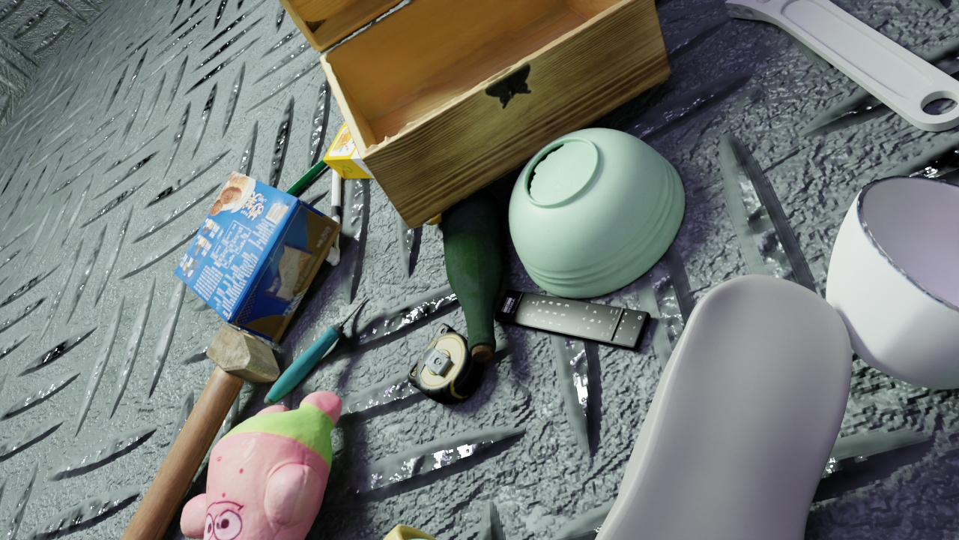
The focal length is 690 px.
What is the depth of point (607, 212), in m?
0.524
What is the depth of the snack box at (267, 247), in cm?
82.8
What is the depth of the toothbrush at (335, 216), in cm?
84.3
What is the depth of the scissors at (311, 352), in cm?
69.5
